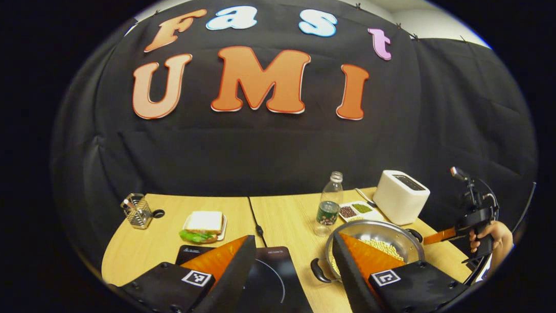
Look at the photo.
<question>Less than 8.7 inches between the lens and the pot at pixel (372, 229)? Reply YES or NO.</question>
<answer>NO</answer>
<question>How far does the camera sit from the sandwich plate at pixel (203, 225), in inches?</question>
<answer>approximately 15.9 inches</answer>
<question>Which one is more distant from the lens: pixel (373, 73) or pixel (256, 280)?</question>
<answer>pixel (373, 73)</answer>
<question>Which one is less deep in the scene, pixel (192, 239) or pixel (286, 182)?</question>
<answer>pixel (192, 239)</answer>
<question>Distance of pixel (225, 97) from camera < 30 inches? Reply YES or NO.</question>
<answer>YES</answer>
